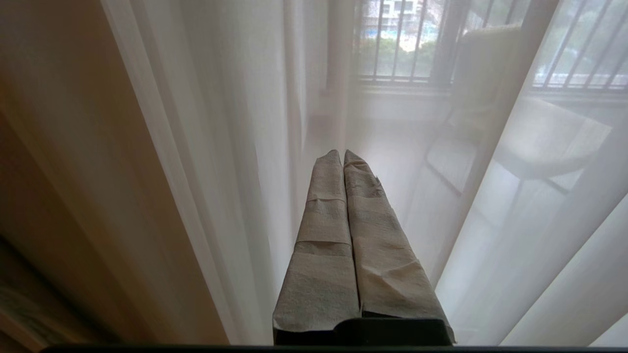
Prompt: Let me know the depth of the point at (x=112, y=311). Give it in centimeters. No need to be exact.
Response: 68 centimeters.

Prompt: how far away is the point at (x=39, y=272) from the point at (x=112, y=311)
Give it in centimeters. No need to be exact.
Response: It's about 16 centimeters.

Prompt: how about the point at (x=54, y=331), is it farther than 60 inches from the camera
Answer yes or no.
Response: no

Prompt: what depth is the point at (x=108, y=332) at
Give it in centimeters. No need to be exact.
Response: Approximately 74 centimeters.

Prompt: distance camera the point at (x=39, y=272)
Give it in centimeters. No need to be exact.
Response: 60 centimeters.

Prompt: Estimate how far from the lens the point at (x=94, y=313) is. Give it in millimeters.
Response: 695 millimeters from the camera.

